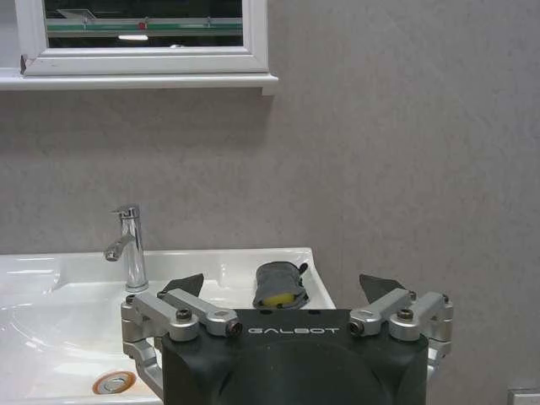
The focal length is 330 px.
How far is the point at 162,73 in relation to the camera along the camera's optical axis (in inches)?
25.54

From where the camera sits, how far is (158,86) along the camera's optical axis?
0.655 metres

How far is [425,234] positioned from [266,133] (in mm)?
473

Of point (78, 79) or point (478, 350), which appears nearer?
point (78, 79)

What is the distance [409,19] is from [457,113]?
24.9 cm

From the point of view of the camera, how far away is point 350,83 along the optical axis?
2.534 feet

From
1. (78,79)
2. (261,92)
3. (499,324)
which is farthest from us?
(499,324)

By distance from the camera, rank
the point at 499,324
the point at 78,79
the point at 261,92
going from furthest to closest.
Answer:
1. the point at 499,324
2. the point at 261,92
3. the point at 78,79

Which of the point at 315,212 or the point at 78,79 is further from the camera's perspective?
the point at 315,212

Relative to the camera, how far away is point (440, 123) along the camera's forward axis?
793mm

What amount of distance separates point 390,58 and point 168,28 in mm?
502

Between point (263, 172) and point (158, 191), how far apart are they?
0.255 meters

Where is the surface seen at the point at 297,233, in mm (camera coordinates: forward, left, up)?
(813, -76, -70)

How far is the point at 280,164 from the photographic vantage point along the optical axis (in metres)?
0.789

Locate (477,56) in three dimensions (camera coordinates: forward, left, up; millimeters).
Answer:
(776, -503, 352)

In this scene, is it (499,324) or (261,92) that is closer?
(261,92)

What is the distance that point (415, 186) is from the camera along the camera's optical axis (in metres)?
0.810

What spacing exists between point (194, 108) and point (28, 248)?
525mm

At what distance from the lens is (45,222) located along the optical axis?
2.565 ft

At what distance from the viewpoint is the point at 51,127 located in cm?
75.6

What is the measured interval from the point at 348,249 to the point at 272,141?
0.326 m

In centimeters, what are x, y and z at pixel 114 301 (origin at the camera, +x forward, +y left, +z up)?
(68.7, 31.9, -20.4)

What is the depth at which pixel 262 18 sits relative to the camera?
638 millimetres
